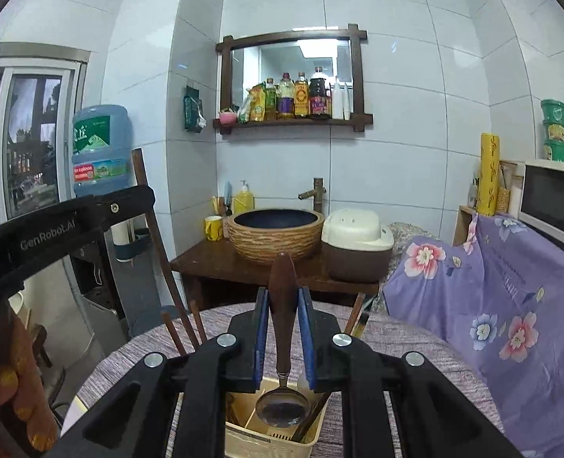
The spot at <96, 263> or the spot at <394, 135>, which one's closer?

spot at <96, 263>

The spot at <363, 285> and the spot at <223, 213>: which of them is farther from the lens?

spot at <223, 213>

What distance is the spot at <117, 88> from the camera at in cm? No need to be exact. Digits only.

80

How far is the spot at <223, 213> located from the spot at <96, 263> in cm? No need to be exact. Digits only.

68

